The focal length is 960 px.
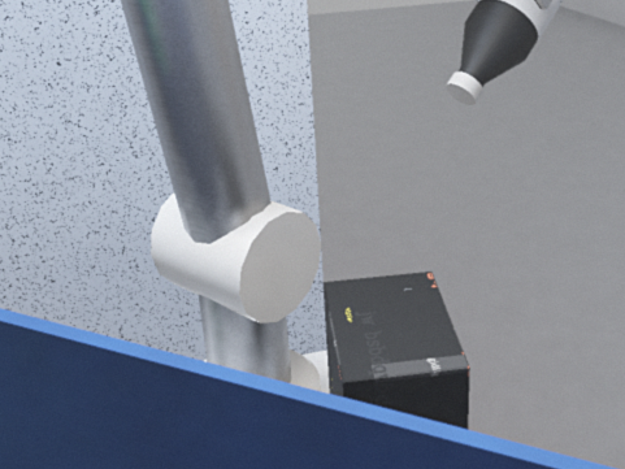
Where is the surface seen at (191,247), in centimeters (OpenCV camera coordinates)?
(-7.8, 0.8, 63.2)

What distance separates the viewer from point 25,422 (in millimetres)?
490

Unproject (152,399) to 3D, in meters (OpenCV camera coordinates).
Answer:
(-0.071, 0.074, 0.437)

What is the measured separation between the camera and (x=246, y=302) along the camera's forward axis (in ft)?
2.029

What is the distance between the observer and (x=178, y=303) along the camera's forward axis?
1.017 m

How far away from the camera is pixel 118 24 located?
0.874 meters

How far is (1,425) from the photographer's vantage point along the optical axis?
501 millimetres

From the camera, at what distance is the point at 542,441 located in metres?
2.017

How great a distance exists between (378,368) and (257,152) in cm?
18.2

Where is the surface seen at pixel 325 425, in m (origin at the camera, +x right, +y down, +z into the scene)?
(0.005, 0.078, 0.394)

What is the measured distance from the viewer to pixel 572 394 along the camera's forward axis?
214.8 centimetres

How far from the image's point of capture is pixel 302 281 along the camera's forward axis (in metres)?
0.656

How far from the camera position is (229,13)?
56.0cm

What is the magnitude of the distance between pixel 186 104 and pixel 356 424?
0.831ft
